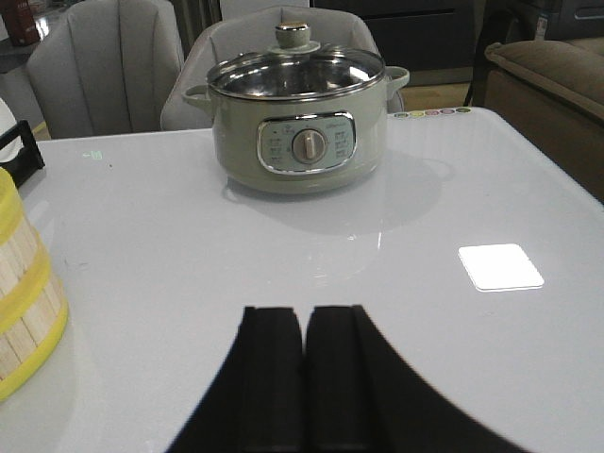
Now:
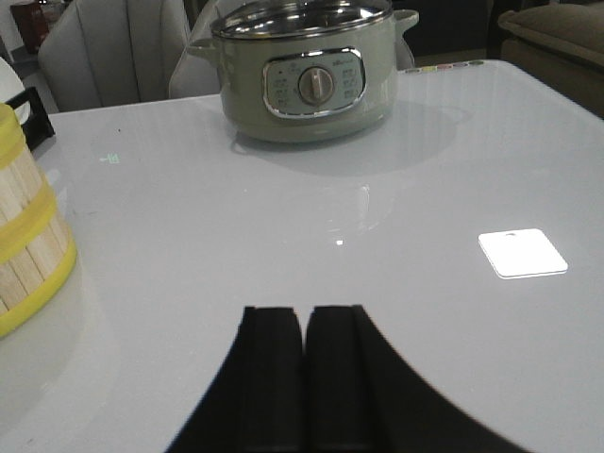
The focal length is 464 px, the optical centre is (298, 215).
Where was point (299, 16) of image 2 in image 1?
[294, 63]
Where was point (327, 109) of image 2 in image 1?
[319, 168]
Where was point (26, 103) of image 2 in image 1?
[17, 138]
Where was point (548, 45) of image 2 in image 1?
[532, 82]
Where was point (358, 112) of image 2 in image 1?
[349, 169]
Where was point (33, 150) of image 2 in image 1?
[23, 187]
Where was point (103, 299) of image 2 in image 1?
[95, 367]
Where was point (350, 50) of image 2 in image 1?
[343, 114]
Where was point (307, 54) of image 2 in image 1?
[301, 117]
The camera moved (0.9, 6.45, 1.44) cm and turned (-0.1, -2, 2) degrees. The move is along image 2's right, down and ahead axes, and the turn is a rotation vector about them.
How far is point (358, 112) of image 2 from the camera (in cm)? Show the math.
Same point in image 1: (349, 169)
Lens distortion: small
Without the rotation = (349, 169) rotated by (0.1, 2, -2) degrees = (364, 166)
Disparity in y = 166 − 112 = 54 px
Pixels from centre = 166 − 215 = -49 px
Depth = (focal length × move down − pixels from centre × move ahead) / disparity = (464 × 6.45 − (-49) × 1.44) / 54 = (2992.8 − (-70.56)) / 54 = 3063.36 / 54 = 56.7 cm
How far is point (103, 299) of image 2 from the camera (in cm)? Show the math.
Same point in image 1: (95, 367)
Lens distortion: small
Without the rotation = (95, 367) rotated by (0.1, 2, -2) degrees = (119, 371)
Disparity in y = 371 − 299 = 72 px
Pixels from centre = 371 − 215 = 156 px
Depth = (focal length × move down − pixels from centre × move ahead) / disparity = (464 × 6.45 − 156 × 1.44) / 72 = (2992.8 − 224.64) / 72 = 2768.16 / 72 = 38.4 cm
